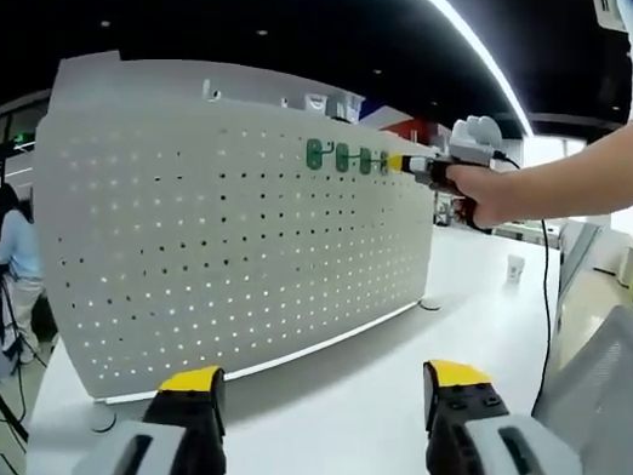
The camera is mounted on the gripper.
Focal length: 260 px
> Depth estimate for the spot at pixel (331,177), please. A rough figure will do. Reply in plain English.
From where the picture was taken, the spot at pixel (331,177) is about 37 centimeters away.
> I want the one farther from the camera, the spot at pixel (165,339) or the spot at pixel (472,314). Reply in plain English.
As for the spot at pixel (165,339) and the spot at pixel (472,314), the farther away is the spot at pixel (472,314).
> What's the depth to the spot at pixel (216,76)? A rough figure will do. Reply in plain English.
In camera coordinates, the spot at pixel (216,76) has a depth of 231 centimeters.
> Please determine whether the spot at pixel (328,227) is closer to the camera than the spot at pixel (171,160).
no
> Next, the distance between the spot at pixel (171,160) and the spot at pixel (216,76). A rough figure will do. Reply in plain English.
From the spot at pixel (171,160) to the spot at pixel (216,76) it is 286 centimeters.
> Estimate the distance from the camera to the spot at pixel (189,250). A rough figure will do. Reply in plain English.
From where the picture was taken, the spot at pixel (189,250) is about 27 centimeters away.
